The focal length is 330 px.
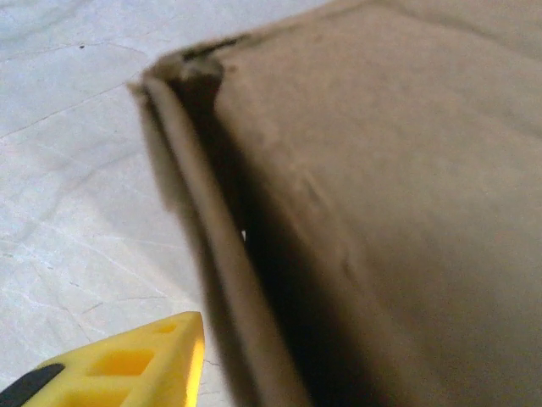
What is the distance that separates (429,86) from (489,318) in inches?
5.53

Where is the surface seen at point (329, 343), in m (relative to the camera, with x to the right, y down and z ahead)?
(0.031, 0.069, 0.164)

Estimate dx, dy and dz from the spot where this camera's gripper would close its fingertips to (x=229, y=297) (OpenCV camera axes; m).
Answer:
(-0.019, 0.011, 0.075)

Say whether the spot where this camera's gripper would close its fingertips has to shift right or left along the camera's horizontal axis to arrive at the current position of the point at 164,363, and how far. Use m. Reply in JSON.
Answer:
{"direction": "left", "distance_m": 0.020}

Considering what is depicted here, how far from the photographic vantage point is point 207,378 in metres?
0.162

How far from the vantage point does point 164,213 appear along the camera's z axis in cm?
18.2

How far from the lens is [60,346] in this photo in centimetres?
16.3

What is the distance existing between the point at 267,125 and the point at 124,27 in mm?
114

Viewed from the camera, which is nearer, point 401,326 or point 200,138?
point 401,326

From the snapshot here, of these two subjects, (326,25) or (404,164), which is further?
(326,25)

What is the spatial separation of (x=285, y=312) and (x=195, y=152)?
101 mm

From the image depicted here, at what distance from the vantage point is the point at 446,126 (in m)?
0.202

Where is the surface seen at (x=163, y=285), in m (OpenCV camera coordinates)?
(-0.053, 0.042, 0.172)

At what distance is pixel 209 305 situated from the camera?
0.559ft

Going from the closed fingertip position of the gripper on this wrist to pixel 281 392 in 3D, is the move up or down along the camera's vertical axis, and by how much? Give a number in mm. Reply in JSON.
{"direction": "down", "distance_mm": 52}

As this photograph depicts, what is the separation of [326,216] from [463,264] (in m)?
0.076

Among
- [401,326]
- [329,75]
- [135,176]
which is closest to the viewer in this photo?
[401,326]

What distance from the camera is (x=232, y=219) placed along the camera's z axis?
0.594 ft

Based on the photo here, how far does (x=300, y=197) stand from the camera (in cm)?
18.0

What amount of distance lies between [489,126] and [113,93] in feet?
0.757

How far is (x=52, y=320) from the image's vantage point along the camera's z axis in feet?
0.543

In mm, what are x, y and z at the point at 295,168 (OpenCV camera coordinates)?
(17, -20, 186)

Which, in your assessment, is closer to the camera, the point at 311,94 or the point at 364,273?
the point at 364,273

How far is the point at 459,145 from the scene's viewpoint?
197 mm

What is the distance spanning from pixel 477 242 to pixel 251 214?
12.2cm

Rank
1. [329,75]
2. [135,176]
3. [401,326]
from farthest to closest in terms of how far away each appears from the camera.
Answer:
[329,75]
[135,176]
[401,326]

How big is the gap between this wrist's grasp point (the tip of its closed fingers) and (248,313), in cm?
7.3
